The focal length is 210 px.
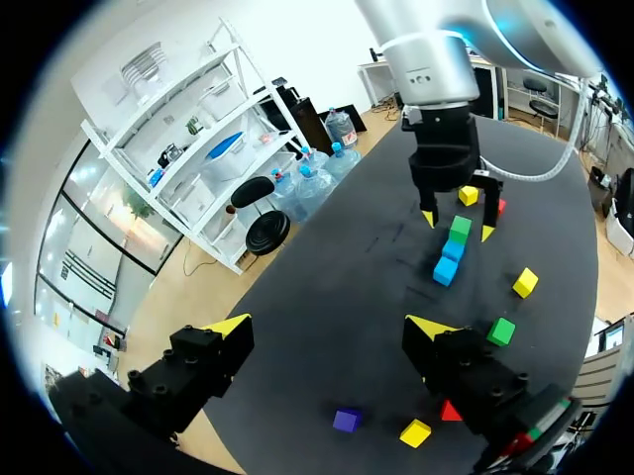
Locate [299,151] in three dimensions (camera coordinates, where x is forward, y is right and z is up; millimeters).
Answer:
(1795, -252, 835)

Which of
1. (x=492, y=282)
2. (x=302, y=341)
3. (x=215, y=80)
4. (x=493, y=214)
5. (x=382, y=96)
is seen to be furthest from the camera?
(x=382, y=96)

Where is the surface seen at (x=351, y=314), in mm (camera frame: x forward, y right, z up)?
(331, 40, -120)

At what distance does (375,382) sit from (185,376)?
0.285 metres

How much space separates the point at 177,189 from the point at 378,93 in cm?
274.1

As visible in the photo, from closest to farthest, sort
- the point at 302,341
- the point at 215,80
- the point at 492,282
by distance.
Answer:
the point at 492,282, the point at 302,341, the point at 215,80

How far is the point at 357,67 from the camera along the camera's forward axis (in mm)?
1963

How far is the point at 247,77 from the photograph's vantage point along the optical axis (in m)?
1.337

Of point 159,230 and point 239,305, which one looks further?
point 159,230

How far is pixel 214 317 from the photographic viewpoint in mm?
1494

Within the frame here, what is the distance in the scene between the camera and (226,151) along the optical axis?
1.152 metres

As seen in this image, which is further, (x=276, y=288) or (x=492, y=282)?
(x=276, y=288)

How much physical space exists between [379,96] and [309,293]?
3.037 meters

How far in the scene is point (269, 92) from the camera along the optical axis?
117.5 cm

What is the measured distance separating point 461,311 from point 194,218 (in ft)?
4.892

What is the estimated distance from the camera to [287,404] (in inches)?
10.65

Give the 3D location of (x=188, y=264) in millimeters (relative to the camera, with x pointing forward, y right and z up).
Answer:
(2129, -1682, -277)

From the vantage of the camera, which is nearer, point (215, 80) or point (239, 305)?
point (239, 305)

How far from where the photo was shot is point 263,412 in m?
0.271

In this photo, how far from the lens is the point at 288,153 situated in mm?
1620

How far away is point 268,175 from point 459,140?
1562 mm

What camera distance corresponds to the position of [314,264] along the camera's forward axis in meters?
0.420

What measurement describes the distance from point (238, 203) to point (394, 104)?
96.96 inches
